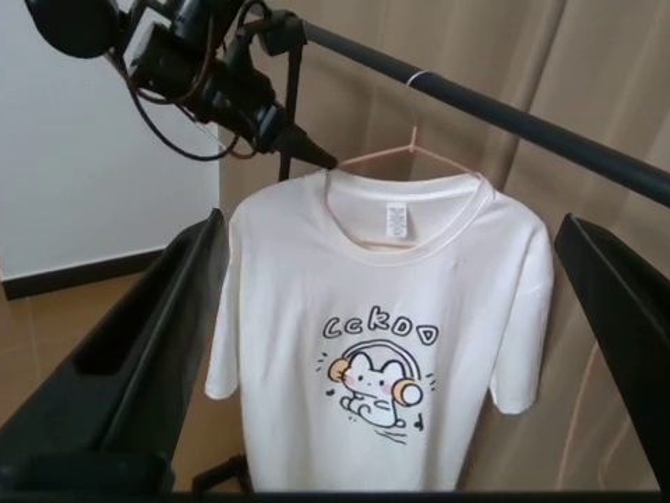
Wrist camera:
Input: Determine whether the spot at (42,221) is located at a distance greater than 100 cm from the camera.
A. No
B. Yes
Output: B.
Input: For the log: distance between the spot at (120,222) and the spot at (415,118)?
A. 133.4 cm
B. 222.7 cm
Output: A.
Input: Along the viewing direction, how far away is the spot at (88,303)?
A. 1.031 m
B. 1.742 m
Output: B.
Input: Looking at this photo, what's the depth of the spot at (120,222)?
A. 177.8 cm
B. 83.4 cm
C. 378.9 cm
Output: A.
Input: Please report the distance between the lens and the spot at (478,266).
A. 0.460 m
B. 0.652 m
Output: B.
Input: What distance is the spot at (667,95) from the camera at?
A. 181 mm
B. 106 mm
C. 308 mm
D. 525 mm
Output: D.
